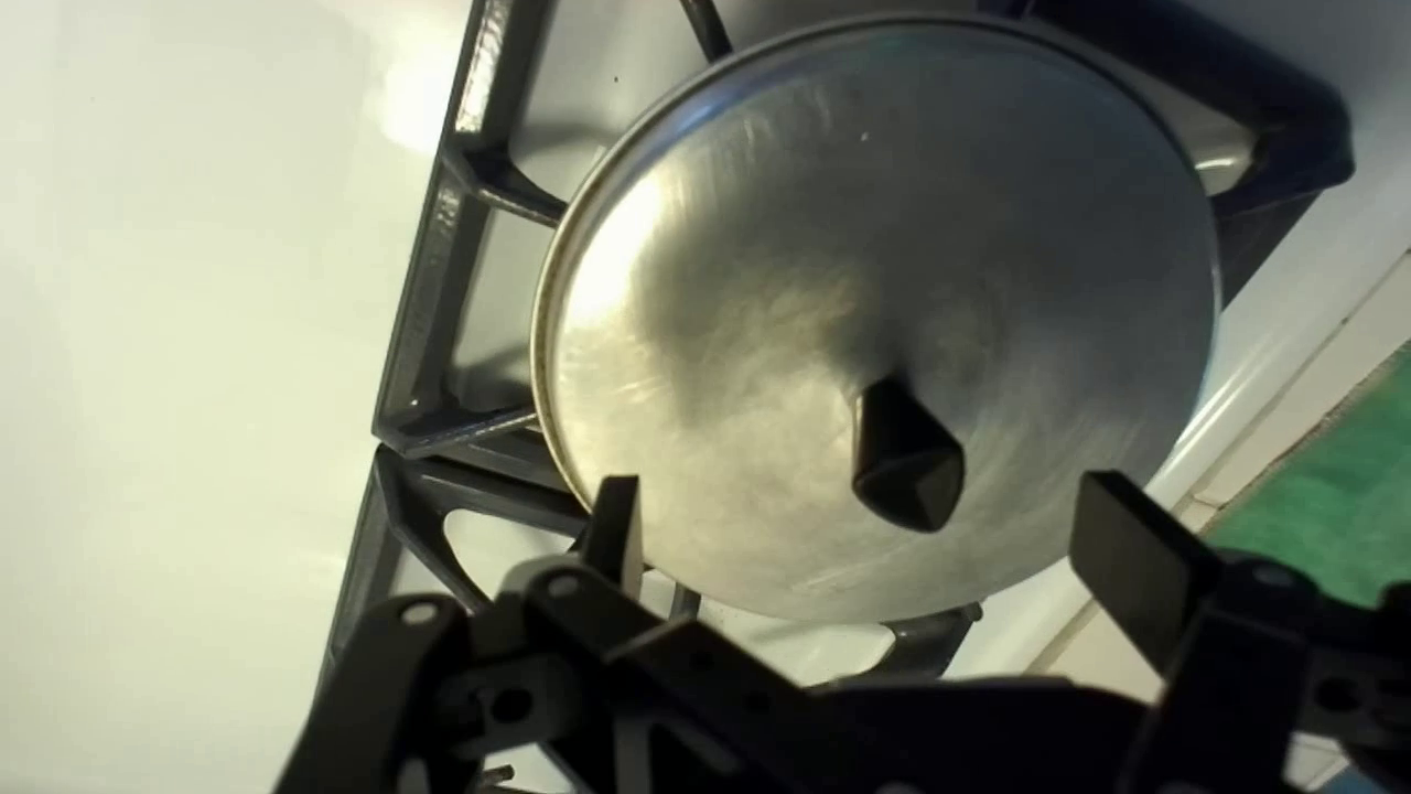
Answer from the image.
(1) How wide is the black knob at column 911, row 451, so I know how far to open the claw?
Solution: Approx. 1.1 inches
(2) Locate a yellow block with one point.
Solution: I can't see the yellow block here.
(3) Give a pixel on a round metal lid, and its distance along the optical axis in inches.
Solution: column 773, row 276, 6.7 inches
